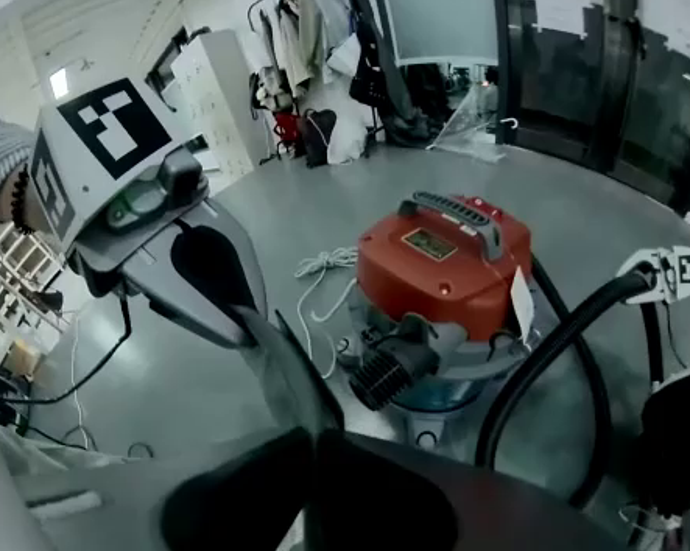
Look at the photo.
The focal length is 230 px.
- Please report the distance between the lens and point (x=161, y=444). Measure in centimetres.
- Roughly 50.2 centimetres from the viewpoint.
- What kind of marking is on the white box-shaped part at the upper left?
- Black and white square marker patterns
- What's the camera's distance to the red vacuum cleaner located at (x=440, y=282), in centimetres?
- I'd say 24.0 centimetres.
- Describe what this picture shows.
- A red canister vacuum cleaner with a black hose stands on a grey floor, with gripper devices around it and clothes hanging on a rack in the background.
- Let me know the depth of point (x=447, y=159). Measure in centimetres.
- I'd say 159.6 centimetres.
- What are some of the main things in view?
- Vacuum cleaner, hose, grippers, hanging clothes, doors
